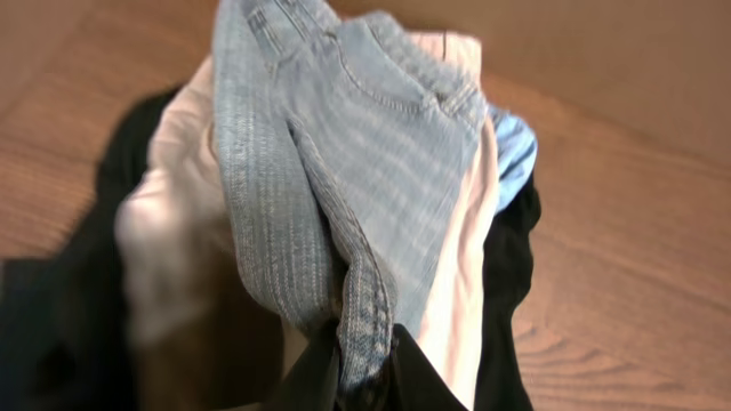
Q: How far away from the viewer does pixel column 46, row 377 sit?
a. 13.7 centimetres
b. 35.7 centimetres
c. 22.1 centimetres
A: c.
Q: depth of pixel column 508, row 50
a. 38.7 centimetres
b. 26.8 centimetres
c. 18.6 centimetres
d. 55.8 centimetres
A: a.
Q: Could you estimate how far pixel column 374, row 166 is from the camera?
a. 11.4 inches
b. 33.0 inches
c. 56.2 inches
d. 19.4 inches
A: a.
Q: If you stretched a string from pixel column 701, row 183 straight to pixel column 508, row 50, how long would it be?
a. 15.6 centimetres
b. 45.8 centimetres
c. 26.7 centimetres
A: c.
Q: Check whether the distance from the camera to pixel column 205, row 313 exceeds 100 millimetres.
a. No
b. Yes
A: b.
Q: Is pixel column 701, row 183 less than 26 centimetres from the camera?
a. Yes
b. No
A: b.
